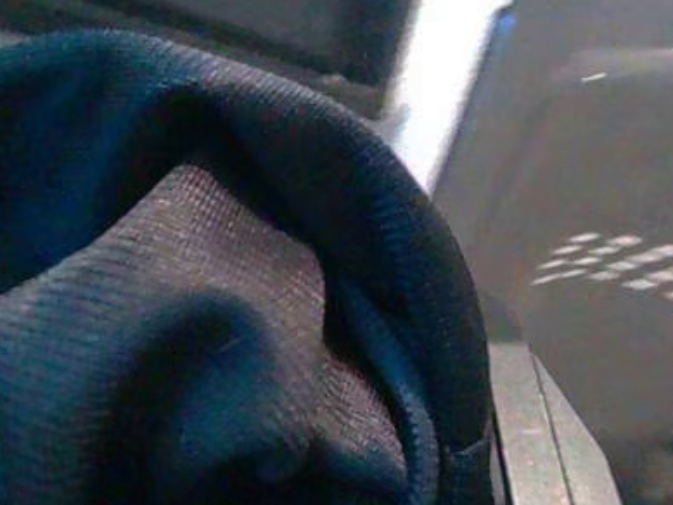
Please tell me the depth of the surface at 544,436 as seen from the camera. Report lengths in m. 0.07 m
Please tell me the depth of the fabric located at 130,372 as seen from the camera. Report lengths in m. 0.06 m
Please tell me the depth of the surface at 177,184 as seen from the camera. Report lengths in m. 0.07 m
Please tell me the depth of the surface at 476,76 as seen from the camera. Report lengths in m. 0.40 m
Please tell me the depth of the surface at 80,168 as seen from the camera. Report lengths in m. 0.07 m
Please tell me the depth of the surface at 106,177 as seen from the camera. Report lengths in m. 0.07 m
